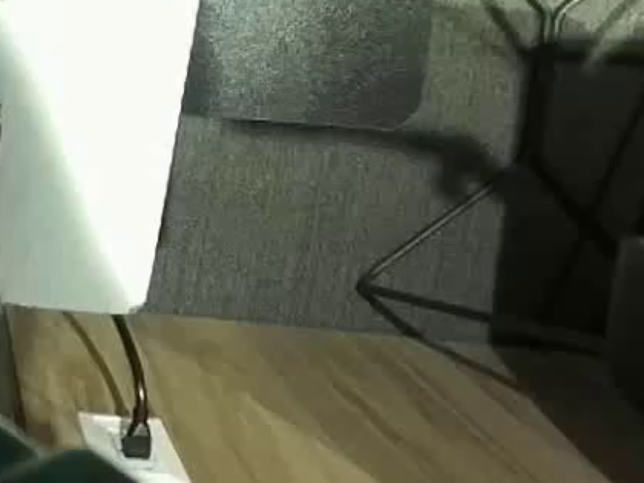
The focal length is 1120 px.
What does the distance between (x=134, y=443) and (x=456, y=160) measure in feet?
2.124

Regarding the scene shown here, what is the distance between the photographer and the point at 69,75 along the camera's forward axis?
1.501 feet

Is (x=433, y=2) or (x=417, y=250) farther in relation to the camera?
(x=417, y=250)

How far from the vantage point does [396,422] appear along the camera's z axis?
125.2 centimetres

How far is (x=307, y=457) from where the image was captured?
3.625ft

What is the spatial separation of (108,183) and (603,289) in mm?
1204

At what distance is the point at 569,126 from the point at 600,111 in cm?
4.4

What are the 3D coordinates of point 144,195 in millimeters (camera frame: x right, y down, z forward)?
(-76, -20, 481)

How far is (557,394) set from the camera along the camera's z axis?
1467 mm

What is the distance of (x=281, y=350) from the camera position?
1.405 meters

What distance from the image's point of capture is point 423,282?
59.64 inches

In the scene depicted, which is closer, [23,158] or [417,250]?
[23,158]

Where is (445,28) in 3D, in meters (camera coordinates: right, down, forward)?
(0.150, -0.268, 1.445)

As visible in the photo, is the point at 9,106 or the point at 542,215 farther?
the point at 542,215

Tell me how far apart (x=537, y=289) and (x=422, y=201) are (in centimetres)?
20.1

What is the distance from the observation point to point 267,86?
54.6 cm

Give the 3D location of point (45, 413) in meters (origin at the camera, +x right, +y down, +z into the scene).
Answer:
(-0.265, 0.167, 1.066)

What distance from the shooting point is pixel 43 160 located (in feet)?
1.523

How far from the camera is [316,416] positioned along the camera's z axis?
47.93 inches

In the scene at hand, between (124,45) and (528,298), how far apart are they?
1.163 meters

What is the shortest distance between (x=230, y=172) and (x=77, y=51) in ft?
3.137
